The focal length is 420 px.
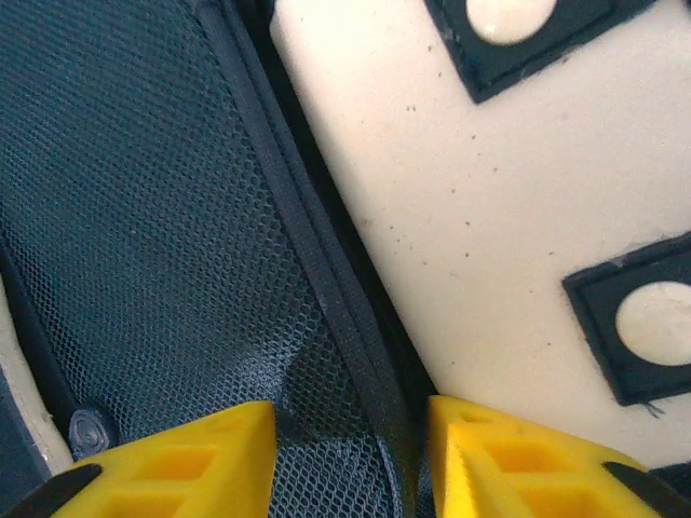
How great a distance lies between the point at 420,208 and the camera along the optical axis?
7.5 cm

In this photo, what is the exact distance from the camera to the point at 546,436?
0.072 meters

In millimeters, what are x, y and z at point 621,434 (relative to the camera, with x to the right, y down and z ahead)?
(44, 28, 68)

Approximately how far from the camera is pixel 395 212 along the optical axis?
0.079 metres

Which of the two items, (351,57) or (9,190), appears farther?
(9,190)

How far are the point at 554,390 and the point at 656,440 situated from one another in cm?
1.6

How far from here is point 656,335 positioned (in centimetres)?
6.2

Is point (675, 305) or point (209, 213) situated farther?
point (209, 213)

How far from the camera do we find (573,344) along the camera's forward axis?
6.7 centimetres

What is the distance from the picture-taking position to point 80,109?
0.105m

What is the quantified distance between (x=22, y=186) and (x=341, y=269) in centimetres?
10.2

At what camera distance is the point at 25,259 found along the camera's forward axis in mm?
131

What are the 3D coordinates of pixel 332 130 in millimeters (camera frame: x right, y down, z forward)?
(-3, -24, 79)

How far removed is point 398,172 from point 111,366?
10.4cm

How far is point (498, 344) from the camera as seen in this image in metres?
0.073

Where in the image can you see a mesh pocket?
[140,216]

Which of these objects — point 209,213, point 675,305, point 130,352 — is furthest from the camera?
point 130,352

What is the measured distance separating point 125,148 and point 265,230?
0.139 ft
